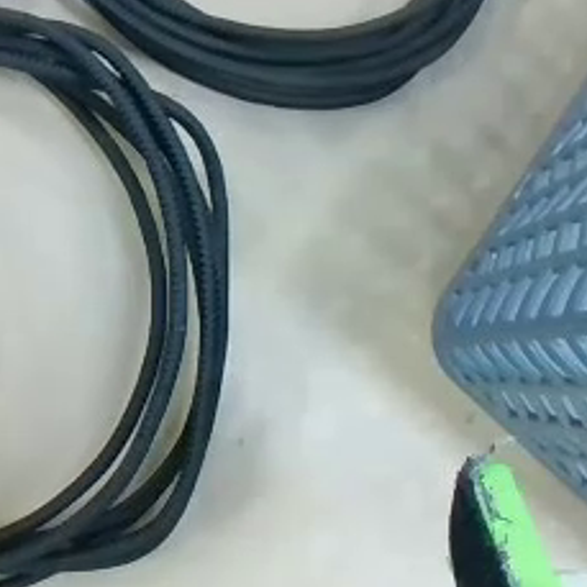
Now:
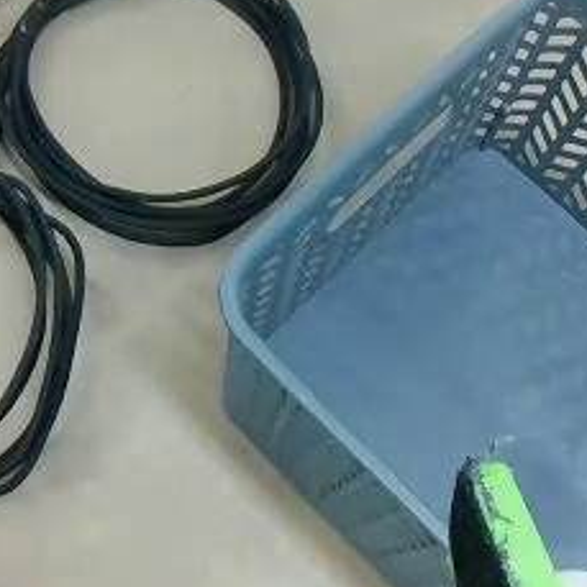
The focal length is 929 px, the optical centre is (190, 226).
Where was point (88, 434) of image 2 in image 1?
[245, 431]
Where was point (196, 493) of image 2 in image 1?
[410, 490]
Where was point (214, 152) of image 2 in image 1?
out of view
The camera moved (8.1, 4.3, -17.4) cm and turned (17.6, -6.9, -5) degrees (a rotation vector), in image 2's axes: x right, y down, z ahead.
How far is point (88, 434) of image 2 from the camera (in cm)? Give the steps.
In image 1: (245, 431)
Lens distortion: small
Without the rotation = (245, 431) rotated by (-17.6, 6.9, 5) degrees = (339, 779)
Disparity in y = 779 − 434 = 345 px
Pixels from centre = 779 − 226 = 553 px
Depth = (focal length × move down − pixels from centre × move ahead) / disparity = (929 × 4.3 − 553 × (-17.4)) / 345 = (3994.7 − (-9622.2)) / 345 = 13616.9 / 345 = 39.5 cm
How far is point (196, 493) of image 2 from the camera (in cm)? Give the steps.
In image 1: (410, 490)
Lens distortion: too large to triangulate
Estimated depth ≈ 38.9 cm
